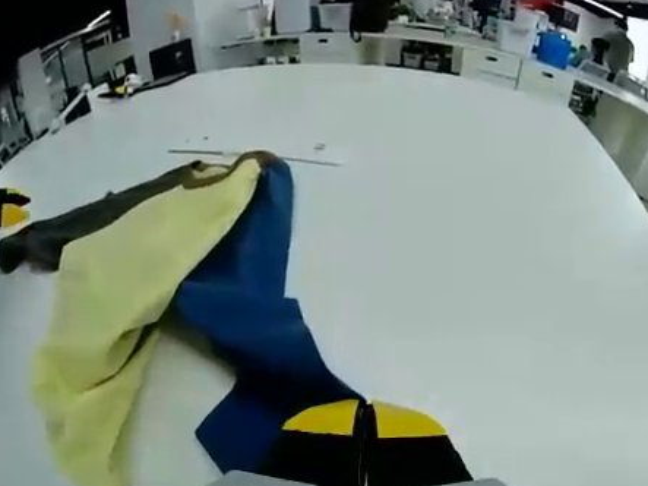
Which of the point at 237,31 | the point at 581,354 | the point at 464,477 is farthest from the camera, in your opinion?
the point at 237,31

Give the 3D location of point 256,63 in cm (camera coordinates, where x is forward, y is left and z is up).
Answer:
(279.8, 74.3, 186.1)

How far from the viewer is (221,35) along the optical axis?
2.318 meters

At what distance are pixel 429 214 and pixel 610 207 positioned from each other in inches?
10.27

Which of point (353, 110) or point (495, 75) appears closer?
point (353, 110)

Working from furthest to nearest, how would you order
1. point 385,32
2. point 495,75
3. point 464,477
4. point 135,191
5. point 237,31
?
point 237,31 → point 385,32 → point 495,75 → point 135,191 → point 464,477

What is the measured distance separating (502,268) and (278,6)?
251.6 cm

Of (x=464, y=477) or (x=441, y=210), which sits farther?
(x=441, y=210)

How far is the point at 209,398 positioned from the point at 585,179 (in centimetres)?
48.8

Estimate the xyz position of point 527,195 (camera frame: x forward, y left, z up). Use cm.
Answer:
(28.3, -21.9, 5.5)

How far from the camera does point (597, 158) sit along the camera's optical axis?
359 millimetres

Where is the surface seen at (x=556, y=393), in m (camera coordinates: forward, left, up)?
(0.132, -0.139, -0.091)

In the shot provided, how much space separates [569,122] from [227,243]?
70.4 centimetres

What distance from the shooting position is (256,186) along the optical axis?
29.4 centimetres

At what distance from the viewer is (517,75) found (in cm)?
152.2

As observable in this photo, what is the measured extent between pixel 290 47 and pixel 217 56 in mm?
724

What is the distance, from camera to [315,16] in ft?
6.268

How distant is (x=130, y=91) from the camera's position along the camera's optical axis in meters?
0.957

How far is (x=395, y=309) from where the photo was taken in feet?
0.657

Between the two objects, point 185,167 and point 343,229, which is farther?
point 185,167

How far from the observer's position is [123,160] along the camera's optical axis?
45.8 centimetres

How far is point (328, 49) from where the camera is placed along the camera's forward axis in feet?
6.348

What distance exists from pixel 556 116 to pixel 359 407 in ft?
2.371
